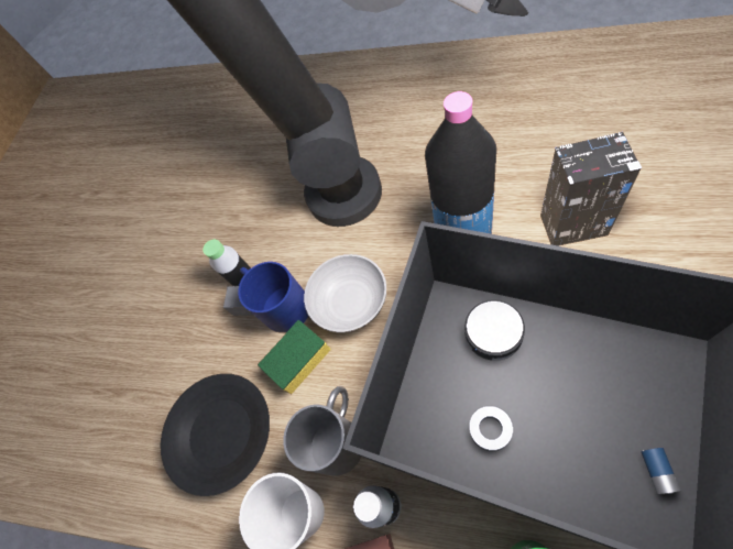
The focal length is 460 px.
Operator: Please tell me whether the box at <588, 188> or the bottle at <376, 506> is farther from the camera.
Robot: The box
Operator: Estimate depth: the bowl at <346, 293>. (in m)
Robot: 0.770 m
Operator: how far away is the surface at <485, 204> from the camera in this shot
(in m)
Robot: 0.607 m
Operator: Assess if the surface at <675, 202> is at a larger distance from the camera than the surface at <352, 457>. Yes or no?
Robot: Yes
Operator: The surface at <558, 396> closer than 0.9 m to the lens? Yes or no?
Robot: Yes
